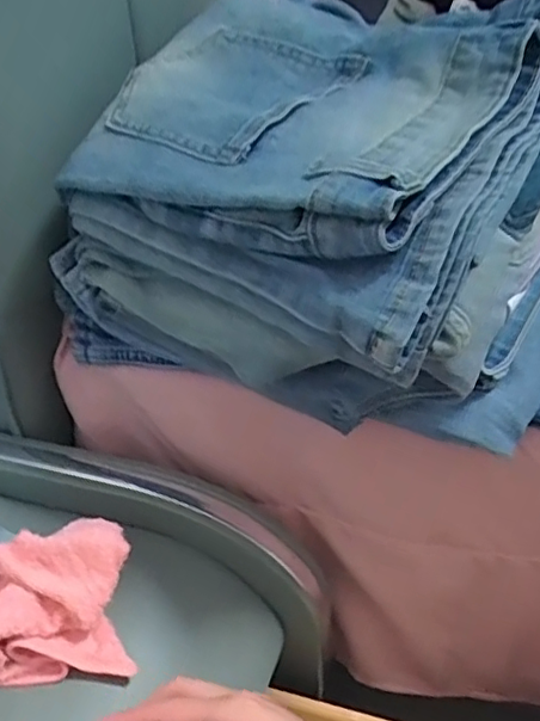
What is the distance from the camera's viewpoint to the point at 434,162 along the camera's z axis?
33.7 centimetres

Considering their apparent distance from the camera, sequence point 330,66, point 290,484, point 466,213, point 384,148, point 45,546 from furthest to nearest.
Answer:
point 290,484, point 330,66, point 45,546, point 384,148, point 466,213

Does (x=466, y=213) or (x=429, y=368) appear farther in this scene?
(x=429, y=368)

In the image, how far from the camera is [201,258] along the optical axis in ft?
1.25

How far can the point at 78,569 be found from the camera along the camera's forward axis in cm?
38.9

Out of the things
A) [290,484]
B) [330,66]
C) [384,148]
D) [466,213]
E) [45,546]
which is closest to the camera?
[466,213]

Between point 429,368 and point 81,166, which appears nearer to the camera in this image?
point 429,368

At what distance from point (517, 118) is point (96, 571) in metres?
0.33

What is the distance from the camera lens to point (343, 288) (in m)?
0.33

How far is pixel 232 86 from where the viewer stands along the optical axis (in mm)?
436

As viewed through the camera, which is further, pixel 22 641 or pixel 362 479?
pixel 362 479

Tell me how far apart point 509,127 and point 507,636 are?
342 millimetres

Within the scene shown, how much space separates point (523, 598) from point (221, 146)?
0.36 meters

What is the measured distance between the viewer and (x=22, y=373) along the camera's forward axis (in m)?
0.49

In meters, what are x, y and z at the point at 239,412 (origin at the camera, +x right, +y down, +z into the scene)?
(-0.020, 0.035, 0.466)

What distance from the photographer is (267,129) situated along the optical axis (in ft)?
1.26

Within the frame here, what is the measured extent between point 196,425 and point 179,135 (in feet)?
0.62

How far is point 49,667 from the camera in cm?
36.7

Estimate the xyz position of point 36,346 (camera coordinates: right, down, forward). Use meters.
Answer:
(-0.166, -0.009, 0.502)

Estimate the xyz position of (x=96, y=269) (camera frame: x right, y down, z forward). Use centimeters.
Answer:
(-10.6, -5.5, 43.4)

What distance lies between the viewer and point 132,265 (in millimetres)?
422

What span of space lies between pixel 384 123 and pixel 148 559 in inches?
11.65

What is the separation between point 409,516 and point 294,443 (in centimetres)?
9.3
